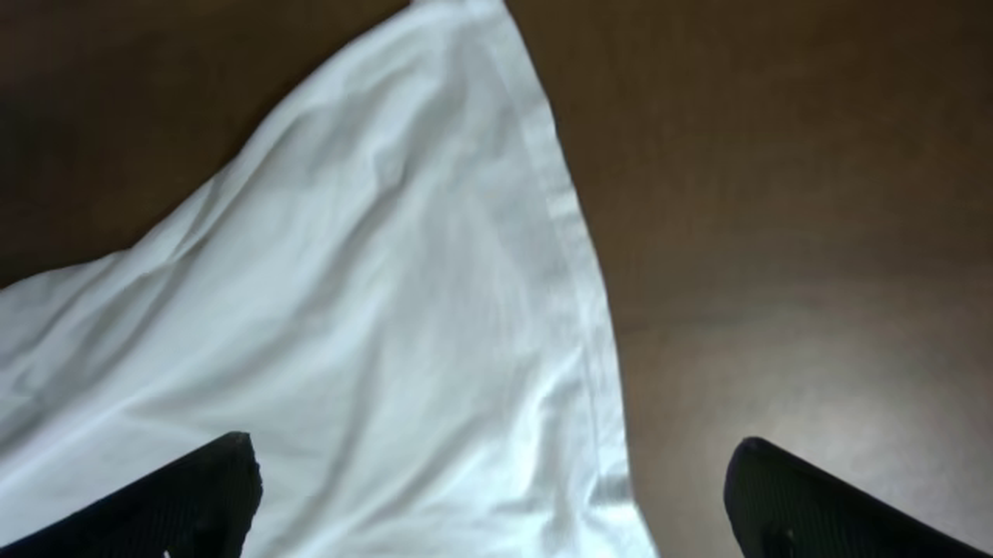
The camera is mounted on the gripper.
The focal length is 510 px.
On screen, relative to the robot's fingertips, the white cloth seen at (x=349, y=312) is higher.
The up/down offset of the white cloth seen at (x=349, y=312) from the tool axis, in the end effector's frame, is 86 mm down.
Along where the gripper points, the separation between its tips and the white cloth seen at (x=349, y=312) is 216 mm.
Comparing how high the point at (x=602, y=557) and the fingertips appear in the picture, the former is lower.
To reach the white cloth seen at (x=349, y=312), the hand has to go left.
